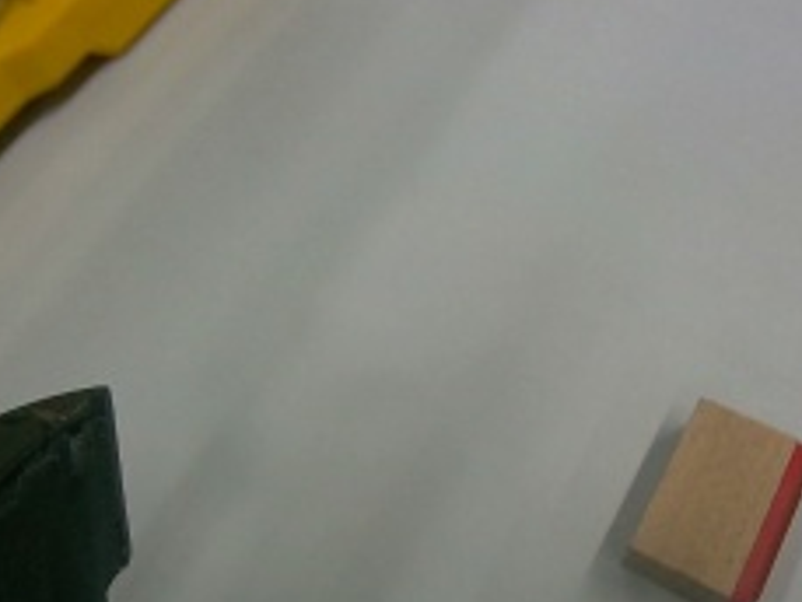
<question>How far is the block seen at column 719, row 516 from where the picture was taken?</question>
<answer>The camera is 14.3 centimeters from the block seen at column 719, row 516.</answer>
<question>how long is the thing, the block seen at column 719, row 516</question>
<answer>around 3.6 centimeters</answer>
